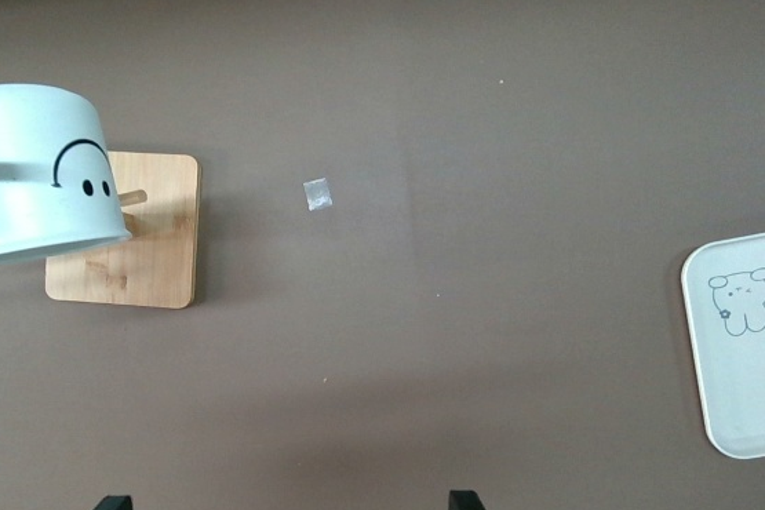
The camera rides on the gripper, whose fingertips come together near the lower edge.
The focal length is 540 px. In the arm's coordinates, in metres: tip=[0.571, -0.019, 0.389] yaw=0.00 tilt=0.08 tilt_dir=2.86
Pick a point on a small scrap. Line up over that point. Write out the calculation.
Small scrap: at (317, 196)
Going straight down, the gripper lands at: (350, 338)
Gap right in the image ≈ -0.031 m
Gap up in the image ≈ 0.148 m
Image right, in the arm's axes = (cos(yaw), sin(yaw)) = (cos(0.00), sin(0.00)) = (1.000, 0.000)
Image up, in the arm's axes = (-sin(yaw), cos(yaw)) = (0.000, 1.000)
Move = gap right * image right + gap up * image up = -0.031 * (1.000, 0.000) + 0.148 * (0.000, 1.000) = (-0.031, 0.148) m
Target = tip + move = (0.571, -0.019) + (-0.031, 0.148) = (0.540, 0.129) m
Length of the move = sqrt((-0.031)^2 + 0.148^2) = 0.151 m
Lined up to begin with (within 0.02 m)? 0.151 >= 0.02, so no
